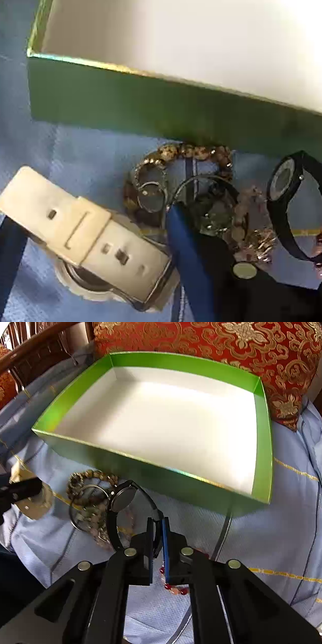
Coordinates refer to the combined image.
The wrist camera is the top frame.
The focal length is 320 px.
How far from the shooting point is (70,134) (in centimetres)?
18.2

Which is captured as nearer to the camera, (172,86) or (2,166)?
(172,86)

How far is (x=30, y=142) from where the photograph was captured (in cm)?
17.1

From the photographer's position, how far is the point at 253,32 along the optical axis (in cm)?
25.6

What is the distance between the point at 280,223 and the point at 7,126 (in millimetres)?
173

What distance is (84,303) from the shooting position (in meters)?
0.158

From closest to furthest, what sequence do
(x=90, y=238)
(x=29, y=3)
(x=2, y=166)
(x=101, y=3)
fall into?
(x=90, y=238) < (x=2, y=166) < (x=29, y=3) < (x=101, y=3)

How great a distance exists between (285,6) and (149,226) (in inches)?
9.89

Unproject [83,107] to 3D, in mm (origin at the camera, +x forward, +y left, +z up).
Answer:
(157, 39, 27)

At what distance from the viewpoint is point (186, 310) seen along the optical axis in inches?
7.03

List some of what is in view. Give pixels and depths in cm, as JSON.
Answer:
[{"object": "stiffer white watch", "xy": [91, 238], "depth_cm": 10.1}]

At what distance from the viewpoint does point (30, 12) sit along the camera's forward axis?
189mm

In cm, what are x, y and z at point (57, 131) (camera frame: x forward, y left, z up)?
(17.9, 6.0, 1.7)

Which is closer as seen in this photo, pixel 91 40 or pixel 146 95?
pixel 146 95

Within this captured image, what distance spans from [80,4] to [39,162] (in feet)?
0.385

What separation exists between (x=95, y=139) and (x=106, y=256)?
9.8 cm

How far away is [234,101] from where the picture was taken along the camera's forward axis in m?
0.147

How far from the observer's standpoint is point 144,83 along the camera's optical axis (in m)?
0.132
